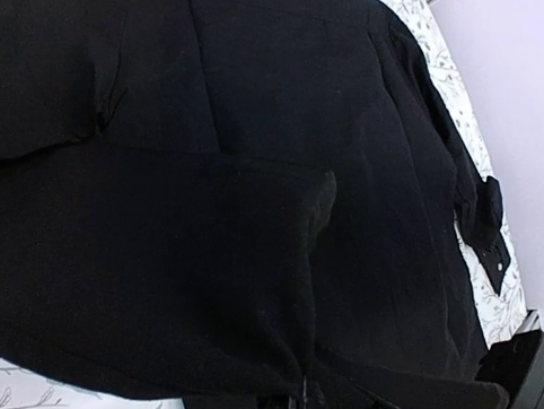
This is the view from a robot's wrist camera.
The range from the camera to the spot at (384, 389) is 10.2 centimetres.
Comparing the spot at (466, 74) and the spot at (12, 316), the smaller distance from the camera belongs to the spot at (12, 316).
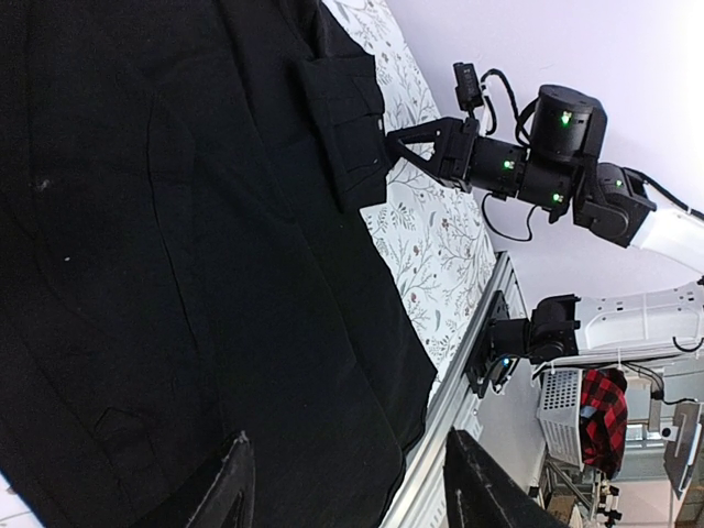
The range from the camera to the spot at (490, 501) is 6.0 centimetres.
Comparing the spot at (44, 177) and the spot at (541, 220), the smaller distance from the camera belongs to the spot at (44, 177).
